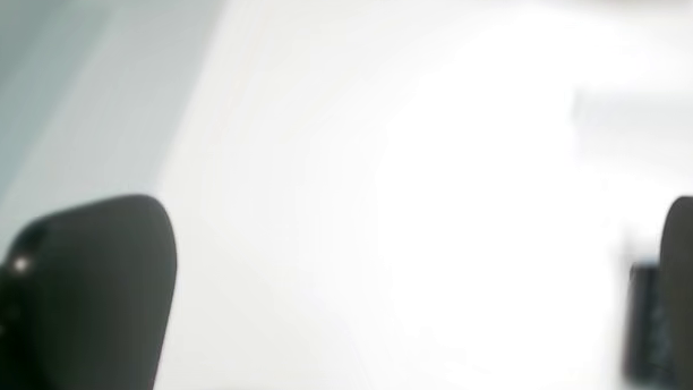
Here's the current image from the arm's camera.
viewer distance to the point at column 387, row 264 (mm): 416
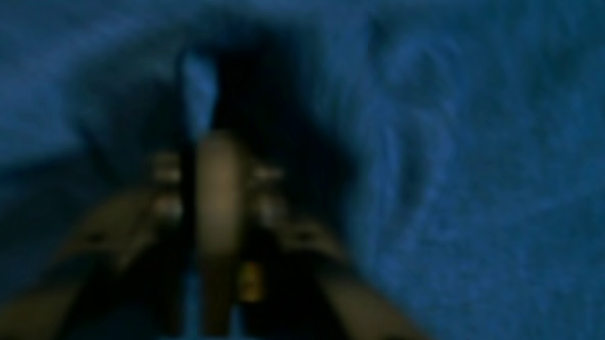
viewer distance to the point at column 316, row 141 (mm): 130
